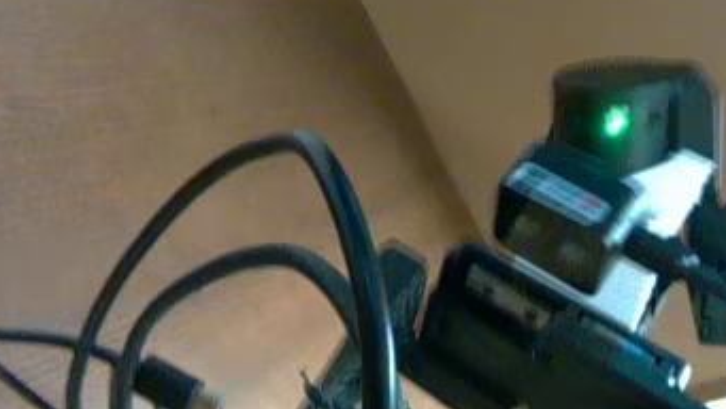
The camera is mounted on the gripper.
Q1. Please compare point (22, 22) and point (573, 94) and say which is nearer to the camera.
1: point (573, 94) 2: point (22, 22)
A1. 1: point (573, 94)

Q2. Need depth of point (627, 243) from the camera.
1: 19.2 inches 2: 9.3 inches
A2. 2: 9.3 inches

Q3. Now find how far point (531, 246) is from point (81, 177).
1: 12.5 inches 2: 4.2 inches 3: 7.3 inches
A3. 1: 12.5 inches

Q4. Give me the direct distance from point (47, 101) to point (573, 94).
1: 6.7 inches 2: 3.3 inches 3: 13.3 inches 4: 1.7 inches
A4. 3: 13.3 inches

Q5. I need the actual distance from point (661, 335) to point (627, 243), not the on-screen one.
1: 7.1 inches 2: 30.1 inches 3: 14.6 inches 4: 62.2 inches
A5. 2: 30.1 inches

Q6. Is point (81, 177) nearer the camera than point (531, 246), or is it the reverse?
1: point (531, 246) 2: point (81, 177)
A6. 1: point (531, 246)

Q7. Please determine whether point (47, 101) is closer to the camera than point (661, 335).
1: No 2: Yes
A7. 2: Yes

